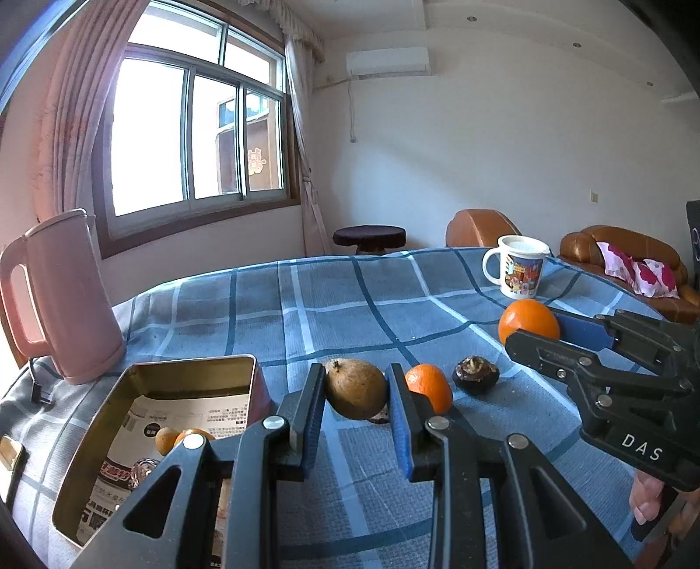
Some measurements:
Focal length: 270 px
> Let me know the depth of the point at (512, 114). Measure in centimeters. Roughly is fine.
Around 174 cm.
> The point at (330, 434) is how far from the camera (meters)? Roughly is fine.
Around 0.19 m.
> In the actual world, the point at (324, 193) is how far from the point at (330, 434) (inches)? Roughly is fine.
Around 106 in.
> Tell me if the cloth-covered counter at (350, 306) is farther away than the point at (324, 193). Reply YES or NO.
NO.
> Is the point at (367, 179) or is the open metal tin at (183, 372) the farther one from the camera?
The point at (367, 179).
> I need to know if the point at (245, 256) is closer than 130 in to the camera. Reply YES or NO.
YES.
